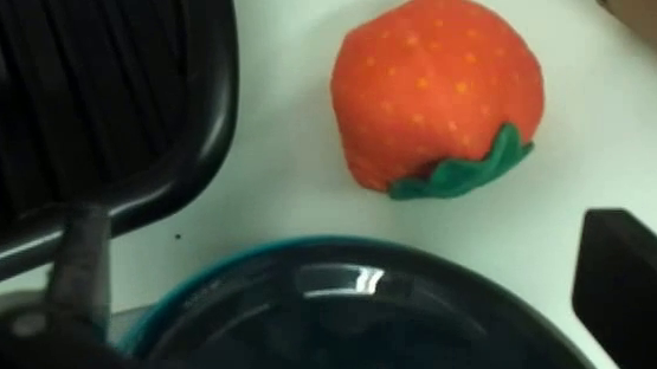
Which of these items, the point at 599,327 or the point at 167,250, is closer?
the point at 599,327

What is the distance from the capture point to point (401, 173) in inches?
9.22

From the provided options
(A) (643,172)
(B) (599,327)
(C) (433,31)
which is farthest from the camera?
(A) (643,172)

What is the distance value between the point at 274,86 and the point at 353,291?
107 mm

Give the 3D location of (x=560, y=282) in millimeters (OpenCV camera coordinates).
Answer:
(64, 27, 266)

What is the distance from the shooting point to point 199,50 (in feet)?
0.806

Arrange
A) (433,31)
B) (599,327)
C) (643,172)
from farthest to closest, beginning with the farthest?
(643,172)
(433,31)
(599,327)

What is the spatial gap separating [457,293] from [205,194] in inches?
4.46

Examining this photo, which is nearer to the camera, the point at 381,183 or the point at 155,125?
the point at 381,183

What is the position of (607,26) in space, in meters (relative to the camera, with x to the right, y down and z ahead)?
(0.079, -0.046, 0.267)

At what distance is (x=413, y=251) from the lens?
18.6 centimetres

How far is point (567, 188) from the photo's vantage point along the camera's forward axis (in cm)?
26.6

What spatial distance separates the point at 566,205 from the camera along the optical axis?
26.6 cm

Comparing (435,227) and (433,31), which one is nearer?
(433,31)

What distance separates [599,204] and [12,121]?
0.182 metres

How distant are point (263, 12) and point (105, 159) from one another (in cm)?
6.9

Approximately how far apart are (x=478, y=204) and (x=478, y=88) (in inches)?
2.05

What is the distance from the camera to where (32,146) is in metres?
0.275

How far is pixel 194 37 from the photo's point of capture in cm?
24.6

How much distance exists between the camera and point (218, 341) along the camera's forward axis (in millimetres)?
183

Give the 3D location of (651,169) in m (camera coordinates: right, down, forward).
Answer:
(0.089, -0.005, 0.265)

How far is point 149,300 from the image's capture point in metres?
0.270

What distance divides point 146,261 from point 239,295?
0.309 feet
